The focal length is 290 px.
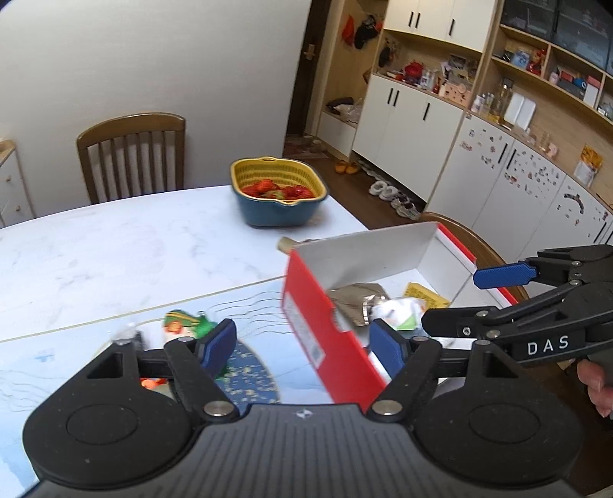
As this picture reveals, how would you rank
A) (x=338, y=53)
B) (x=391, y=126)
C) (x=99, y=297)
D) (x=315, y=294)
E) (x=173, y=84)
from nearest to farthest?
1. (x=315, y=294)
2. (x=99, y=297)
3. (x=173, y=84)
4. (x=391, y=126)
5. (x=338, y=53)

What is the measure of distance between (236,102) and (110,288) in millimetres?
1064

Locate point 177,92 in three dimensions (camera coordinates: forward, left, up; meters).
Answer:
(0.961, 0.518, 0.669)

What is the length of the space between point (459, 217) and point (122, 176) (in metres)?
2.09

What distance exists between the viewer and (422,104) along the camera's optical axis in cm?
186.5

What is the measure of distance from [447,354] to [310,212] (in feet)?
1.47

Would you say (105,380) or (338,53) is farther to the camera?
(338,53)

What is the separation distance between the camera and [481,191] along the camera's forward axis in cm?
165.8

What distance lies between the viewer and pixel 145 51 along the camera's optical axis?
2.510ft

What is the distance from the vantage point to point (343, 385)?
0.28 m

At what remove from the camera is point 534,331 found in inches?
3.79

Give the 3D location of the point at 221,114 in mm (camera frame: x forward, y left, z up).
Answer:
(1135, 367, 627)

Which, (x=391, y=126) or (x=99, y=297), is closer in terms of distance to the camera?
(x=99, y=297)

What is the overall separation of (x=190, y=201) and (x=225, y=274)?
8.65 inches

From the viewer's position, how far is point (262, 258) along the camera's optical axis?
0.47 metres

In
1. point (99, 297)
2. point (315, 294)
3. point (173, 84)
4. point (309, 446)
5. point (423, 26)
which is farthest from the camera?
point (423, 26)

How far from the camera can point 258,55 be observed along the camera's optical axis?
3.344ft

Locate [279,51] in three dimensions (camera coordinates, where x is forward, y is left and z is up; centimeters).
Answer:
(104.8, 10.6, 91.1)

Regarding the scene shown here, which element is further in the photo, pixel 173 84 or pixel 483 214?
pixel 483 214

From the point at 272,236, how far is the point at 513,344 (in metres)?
0.45

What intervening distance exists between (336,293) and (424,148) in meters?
2.01

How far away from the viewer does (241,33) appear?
908 mm

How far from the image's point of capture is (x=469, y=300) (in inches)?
16.47
